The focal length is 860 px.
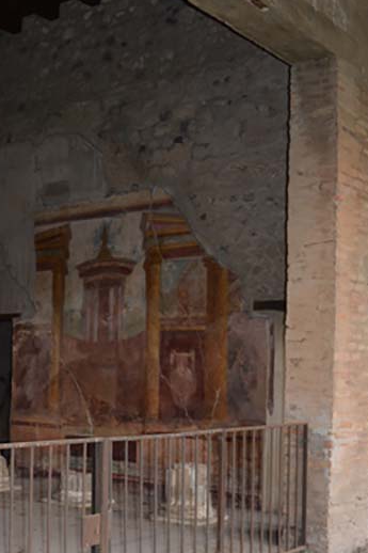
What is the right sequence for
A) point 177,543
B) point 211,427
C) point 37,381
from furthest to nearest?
point 37,381 → point 211,427 → point 177,543

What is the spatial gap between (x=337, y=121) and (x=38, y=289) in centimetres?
570

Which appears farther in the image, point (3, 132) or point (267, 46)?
point (3, 132)

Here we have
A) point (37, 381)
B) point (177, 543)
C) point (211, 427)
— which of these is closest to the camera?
point (177, 543)

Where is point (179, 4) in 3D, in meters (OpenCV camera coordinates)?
(-0.06, -3.37, 10.84)

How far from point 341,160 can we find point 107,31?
17.0 feet

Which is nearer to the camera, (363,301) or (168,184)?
(363,301)

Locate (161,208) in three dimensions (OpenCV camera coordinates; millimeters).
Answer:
(-279, -832, 10637)

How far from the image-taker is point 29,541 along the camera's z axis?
4.51 metres

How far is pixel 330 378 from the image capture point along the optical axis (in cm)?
723

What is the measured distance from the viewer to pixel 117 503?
9.62 metres

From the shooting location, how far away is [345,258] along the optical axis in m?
7.51

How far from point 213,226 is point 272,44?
3.11 m

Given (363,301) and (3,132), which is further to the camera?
(3,132)

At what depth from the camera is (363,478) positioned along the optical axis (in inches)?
304

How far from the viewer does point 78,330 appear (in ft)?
37.2

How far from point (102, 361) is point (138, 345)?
0.62 meters

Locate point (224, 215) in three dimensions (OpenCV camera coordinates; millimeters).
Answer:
(469, -710, 10074)

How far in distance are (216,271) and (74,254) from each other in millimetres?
2335

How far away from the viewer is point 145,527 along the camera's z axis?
328 inches

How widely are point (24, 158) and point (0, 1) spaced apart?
2.17 metres

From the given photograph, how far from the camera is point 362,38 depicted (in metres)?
8.02

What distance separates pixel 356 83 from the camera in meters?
7.87
